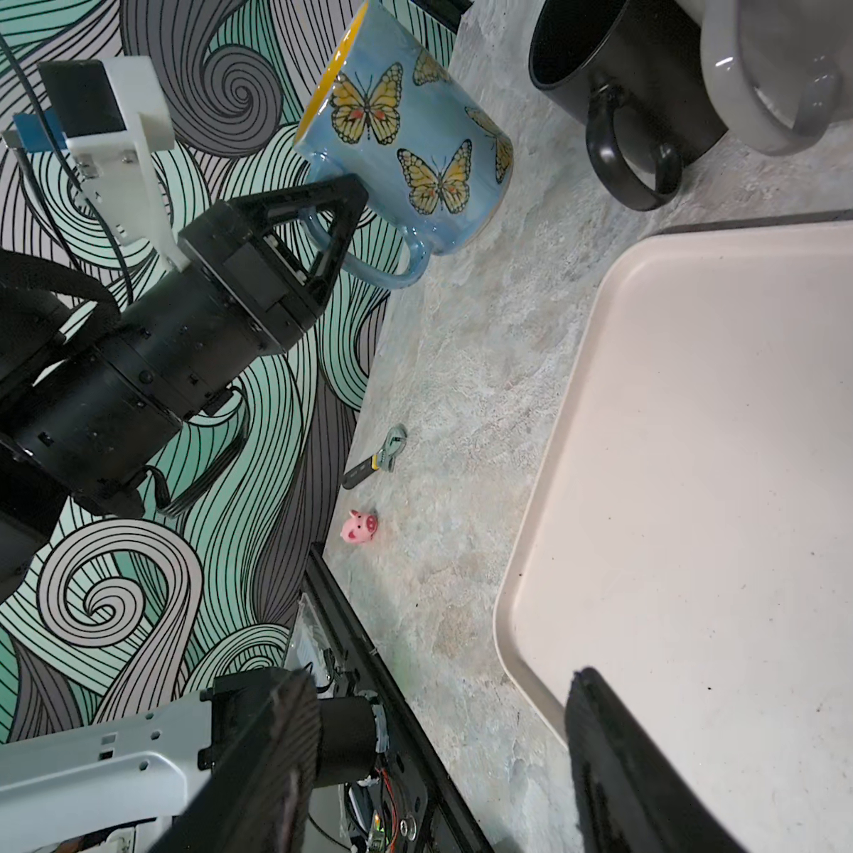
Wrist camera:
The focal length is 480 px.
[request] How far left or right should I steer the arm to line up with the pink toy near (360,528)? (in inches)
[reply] left 3.3
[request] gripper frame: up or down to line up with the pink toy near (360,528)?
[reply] down
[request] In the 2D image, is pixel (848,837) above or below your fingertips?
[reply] below
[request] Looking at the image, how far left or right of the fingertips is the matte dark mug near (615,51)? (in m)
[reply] right 0.087
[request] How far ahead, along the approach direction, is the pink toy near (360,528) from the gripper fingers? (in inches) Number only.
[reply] 14.3
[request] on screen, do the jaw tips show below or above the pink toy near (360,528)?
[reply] below
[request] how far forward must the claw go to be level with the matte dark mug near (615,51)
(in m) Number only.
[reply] 0.223
